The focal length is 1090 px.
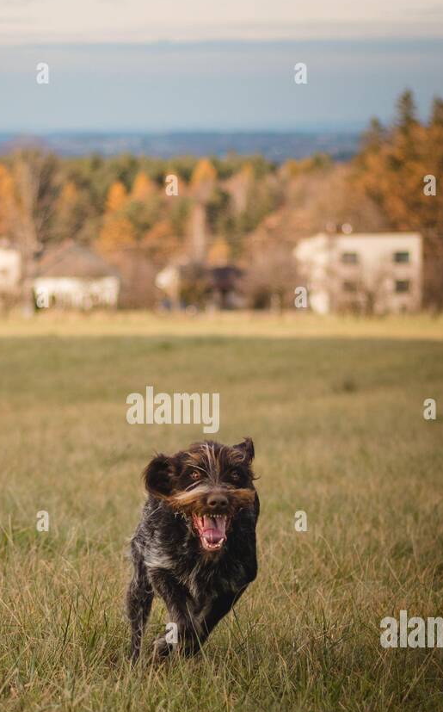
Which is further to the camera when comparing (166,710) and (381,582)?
(381,582)

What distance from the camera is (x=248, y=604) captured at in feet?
22.6

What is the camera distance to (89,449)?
1497 cm

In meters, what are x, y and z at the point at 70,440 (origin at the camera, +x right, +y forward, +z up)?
(-2.27, 16.15, -1.26)

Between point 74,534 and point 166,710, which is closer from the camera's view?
point 166,710

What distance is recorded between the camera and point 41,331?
50030 millimetres

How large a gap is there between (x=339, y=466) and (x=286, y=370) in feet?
54.2

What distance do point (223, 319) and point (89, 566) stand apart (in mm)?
57194

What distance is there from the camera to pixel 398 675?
565cm

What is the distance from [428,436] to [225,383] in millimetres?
10700

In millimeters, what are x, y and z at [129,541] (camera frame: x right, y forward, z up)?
(-519, 6060, -1042)

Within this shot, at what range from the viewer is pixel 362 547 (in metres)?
8.68

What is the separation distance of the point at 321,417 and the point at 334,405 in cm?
247

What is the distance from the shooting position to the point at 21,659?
5.63 m

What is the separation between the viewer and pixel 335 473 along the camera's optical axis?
1309 cm

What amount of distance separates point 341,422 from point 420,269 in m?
61.7

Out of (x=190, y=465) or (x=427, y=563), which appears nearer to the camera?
(x=190, y=465)

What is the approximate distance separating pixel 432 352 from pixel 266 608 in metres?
29.6

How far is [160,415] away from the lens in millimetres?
20496

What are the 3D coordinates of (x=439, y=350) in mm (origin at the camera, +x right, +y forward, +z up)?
(7179, 36255, 149)

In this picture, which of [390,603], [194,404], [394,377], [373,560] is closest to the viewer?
[390,603]

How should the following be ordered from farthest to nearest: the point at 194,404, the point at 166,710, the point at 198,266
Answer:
the point at 198,266 > the point at 194,404 > the point at 166,710

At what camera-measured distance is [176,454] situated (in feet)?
17.7
